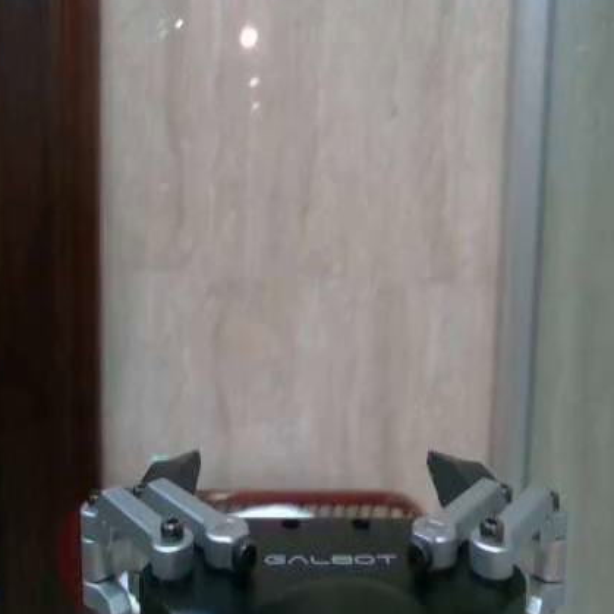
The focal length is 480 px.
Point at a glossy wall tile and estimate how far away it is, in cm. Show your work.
Position in the image: (304, 98)
Edges: (103, 224), (498, 224)
Size in pixels = 498 - 103 = 395 px
Real size ≈ 49.5 cm
Depth = focal length × real size / size in pixels = 480 × 49.5 / 395 = 60.2 cm
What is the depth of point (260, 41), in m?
0.578
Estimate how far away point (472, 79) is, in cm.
59.3
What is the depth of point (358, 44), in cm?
58.4
